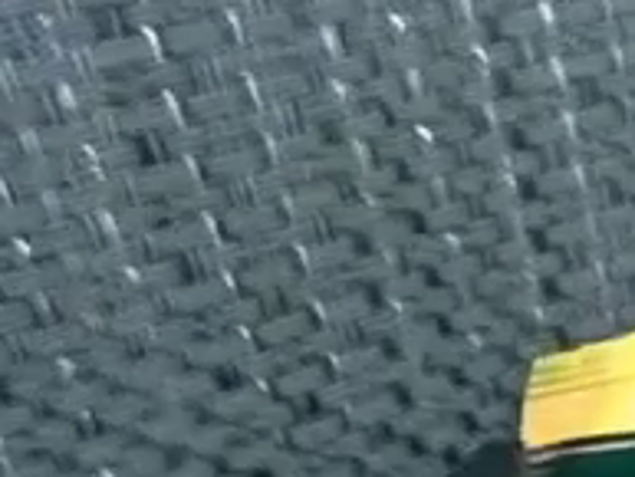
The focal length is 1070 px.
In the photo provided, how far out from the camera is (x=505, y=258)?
0.111m

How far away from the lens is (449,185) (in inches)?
4.27

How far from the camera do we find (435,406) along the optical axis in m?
0.111

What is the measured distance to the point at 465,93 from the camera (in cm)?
10.8

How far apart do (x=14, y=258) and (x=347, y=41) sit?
0.035 meters

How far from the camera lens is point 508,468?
0.098 metres

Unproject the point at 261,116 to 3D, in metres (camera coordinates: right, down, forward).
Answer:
(-0.005, -0.011, 0.104)

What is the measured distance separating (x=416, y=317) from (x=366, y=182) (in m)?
0.015

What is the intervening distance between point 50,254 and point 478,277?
0.040m

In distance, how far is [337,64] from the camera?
10.5 centimetres

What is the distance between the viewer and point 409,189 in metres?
0.108

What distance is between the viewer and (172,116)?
0.334ft

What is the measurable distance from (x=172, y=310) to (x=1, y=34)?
0.089ft

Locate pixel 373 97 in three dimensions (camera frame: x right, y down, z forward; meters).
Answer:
(0.006, -0.014, 0.106)

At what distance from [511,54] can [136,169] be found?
38mm

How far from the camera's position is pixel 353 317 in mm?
108

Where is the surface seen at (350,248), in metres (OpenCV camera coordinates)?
(0.004, 0.001, 0.107)
